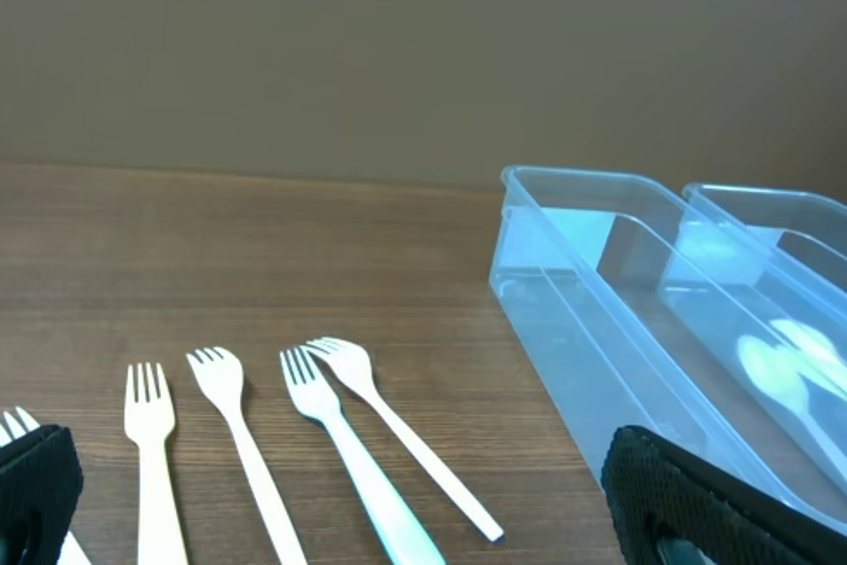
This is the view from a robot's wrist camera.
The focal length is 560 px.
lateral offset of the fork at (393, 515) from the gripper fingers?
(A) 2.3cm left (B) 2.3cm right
(B)
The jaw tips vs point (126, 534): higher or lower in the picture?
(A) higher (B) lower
(A)
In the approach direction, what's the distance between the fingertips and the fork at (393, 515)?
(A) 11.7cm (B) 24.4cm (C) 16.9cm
(A)
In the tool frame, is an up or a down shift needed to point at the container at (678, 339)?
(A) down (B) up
(A)
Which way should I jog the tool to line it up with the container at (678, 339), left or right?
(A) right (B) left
(A)
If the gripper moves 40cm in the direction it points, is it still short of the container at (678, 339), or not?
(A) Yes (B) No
(B)
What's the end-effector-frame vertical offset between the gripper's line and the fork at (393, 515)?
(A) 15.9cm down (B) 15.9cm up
(A)
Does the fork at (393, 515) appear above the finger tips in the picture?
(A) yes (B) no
(B)
